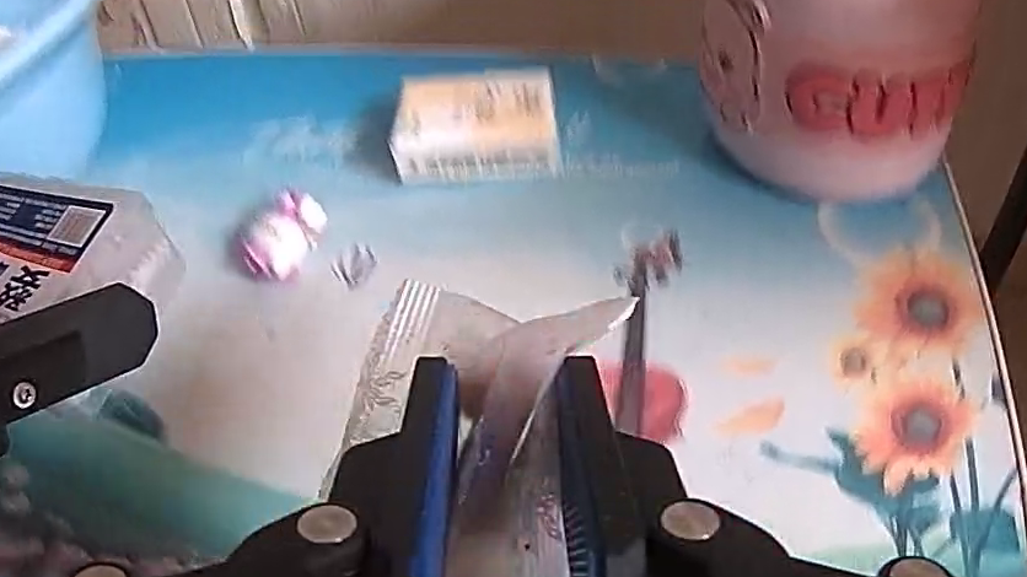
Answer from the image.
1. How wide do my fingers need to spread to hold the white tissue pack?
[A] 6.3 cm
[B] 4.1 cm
[A]
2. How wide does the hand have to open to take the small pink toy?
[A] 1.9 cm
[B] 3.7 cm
[B]
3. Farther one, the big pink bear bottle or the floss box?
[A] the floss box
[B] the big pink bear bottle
[B]
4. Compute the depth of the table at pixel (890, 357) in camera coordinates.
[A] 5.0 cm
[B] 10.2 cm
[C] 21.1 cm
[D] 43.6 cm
[C]
